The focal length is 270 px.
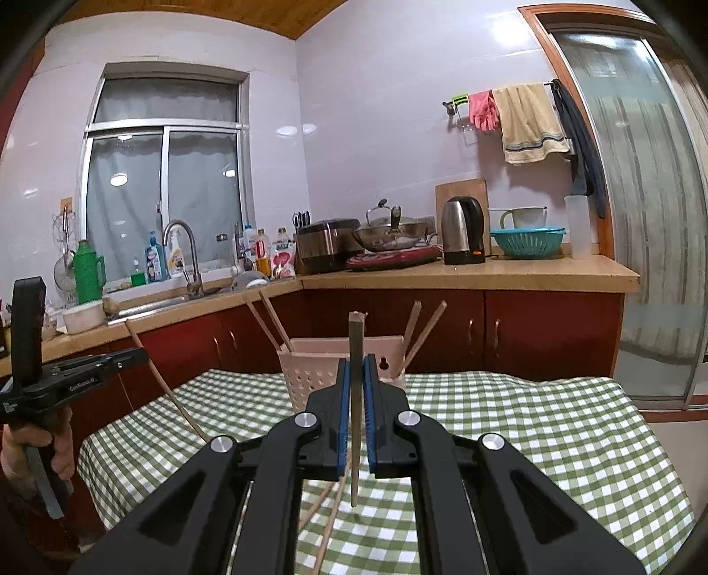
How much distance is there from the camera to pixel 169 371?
2.309ft

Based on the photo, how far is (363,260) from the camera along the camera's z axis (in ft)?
3.34

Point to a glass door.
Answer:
(664, 221)

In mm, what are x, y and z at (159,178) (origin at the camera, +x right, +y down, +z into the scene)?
(-1176, -722, 1190)

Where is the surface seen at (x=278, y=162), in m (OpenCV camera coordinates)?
(-0.522, -0.924, 1.624)

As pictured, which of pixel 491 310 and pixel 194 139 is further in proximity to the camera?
pixel 194 139

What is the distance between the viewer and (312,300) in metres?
1.09

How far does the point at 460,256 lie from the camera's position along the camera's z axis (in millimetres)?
843

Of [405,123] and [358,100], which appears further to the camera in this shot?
[358,100]

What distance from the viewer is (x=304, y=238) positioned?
120.2 cm

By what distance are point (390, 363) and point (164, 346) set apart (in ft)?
2.37

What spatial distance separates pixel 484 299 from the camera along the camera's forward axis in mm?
634

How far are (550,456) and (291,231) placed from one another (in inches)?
59.11

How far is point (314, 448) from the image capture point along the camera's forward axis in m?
0.07

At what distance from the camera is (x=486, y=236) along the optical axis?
994mm

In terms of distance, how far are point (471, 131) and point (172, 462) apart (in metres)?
1.51

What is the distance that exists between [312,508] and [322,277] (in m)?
0.90

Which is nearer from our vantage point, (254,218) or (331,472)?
(331,472)
